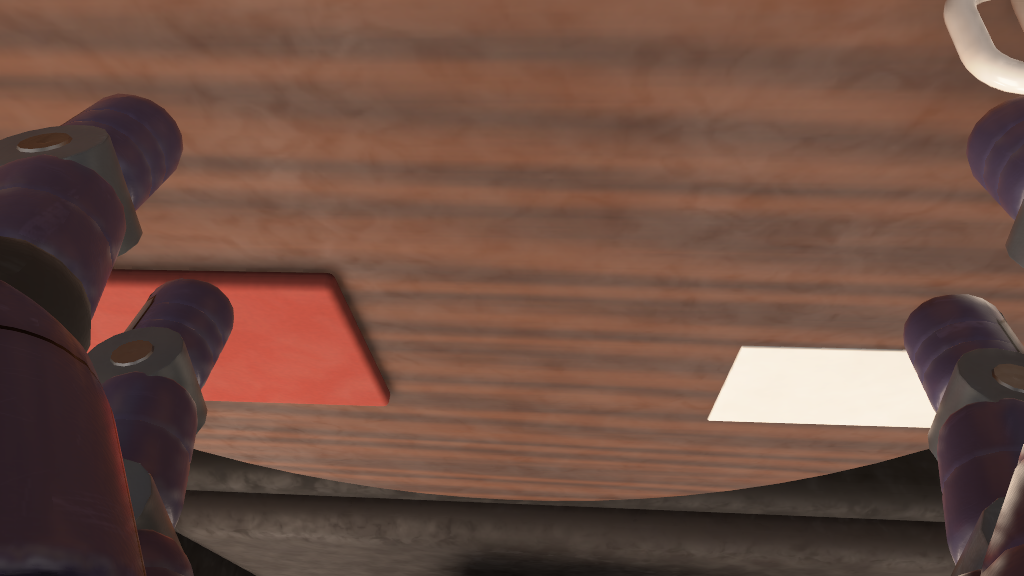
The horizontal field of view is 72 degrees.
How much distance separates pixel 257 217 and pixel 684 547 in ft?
2.960

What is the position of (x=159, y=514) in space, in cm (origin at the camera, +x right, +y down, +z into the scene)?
(-5.6, 3.6, 11.1)

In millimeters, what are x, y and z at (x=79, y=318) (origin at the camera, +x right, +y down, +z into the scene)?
(-55, 4, 90)

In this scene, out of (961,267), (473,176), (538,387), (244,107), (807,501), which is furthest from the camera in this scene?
(807,501)

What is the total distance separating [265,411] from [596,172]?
51.9 centimetres

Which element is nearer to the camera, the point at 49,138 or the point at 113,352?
the point at 49,138

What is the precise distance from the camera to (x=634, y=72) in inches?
13.94

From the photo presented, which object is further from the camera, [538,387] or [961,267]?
[538,387]

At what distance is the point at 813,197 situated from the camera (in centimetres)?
42.5

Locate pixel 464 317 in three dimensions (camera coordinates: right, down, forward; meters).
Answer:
(-0.039, 0.024, 0.572)

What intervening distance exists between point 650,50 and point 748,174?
4.37 inches

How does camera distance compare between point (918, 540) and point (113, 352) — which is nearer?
point (113, 352)

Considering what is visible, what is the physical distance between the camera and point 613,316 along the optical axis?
55.7cm

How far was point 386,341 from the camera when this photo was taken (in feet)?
2.018

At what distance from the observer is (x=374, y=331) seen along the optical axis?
23.65 inches

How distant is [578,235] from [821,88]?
174mm

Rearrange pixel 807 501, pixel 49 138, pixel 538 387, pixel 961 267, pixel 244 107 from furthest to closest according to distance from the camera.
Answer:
pixel 807 501
pixel 538 387
pixel 961 267
pixel 244 107
pixel 49 138

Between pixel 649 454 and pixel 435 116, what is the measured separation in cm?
55.4

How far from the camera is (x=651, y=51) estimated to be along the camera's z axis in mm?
343

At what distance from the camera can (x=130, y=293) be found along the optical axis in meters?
0.538

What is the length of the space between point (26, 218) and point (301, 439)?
2.600 feet

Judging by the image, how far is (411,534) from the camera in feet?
3.755

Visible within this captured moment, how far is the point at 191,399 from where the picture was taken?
14.0cm
